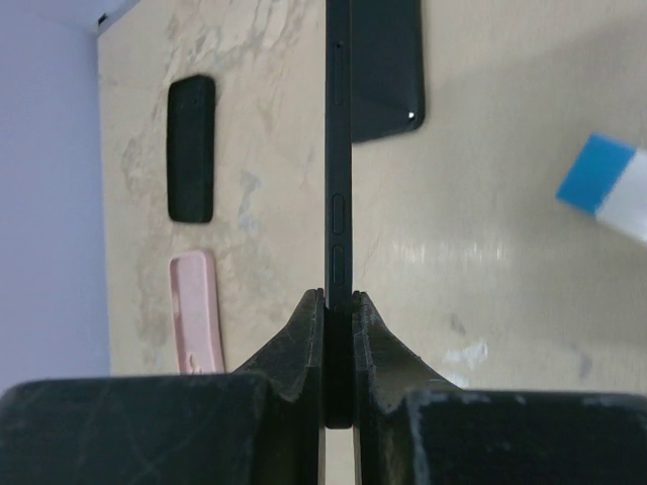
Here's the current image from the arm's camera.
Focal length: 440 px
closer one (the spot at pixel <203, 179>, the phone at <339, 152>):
the phone at <339, 152>
